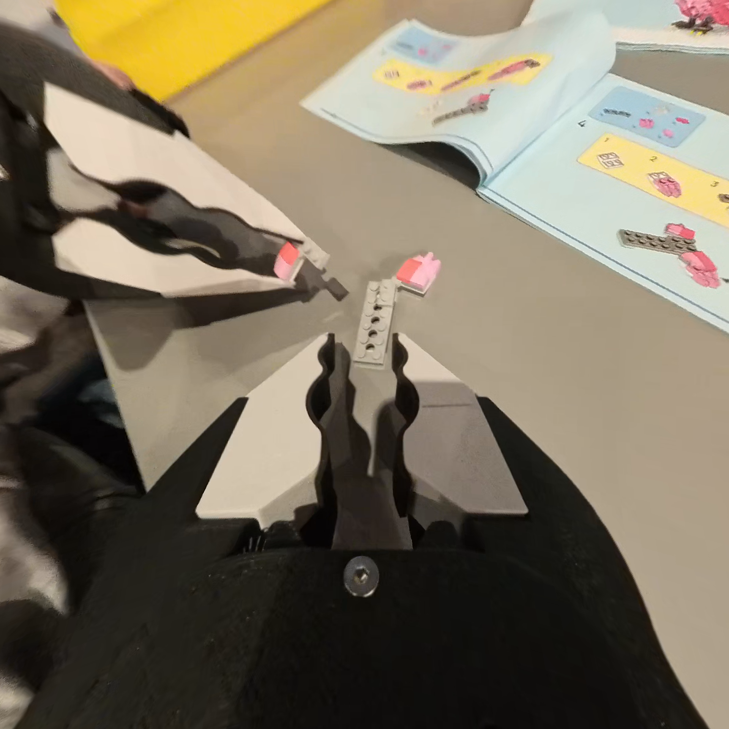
Q: Is it more than 1 inch from the camera to the spot at pixel (456, 453)?
(1) Yes
(2) No
A: 1
Q: Is it more than 3 inches from the camera to the spot at pixel (225, 210)?
(1) Yes
(2) No
A: 1
Q: Is it more than 6 inches from the camera to the spot at pixel (389, 38)?
(1) Yes
(2) No
A: 1
Q: Is it more than 9 inches from the camera to the spot at pixel (445, 358)?
(1) Yes
(2) No
A: 2
Q: Is it more than 4 inches from the camera to the spot at pixel (365, 161)?
(1) No
(2) Yes
A: 2
Q: Is it more than 2.5 inches from the camera to the spot at pixel (704, 472)?
(1) No
(2) Yes
A: 2
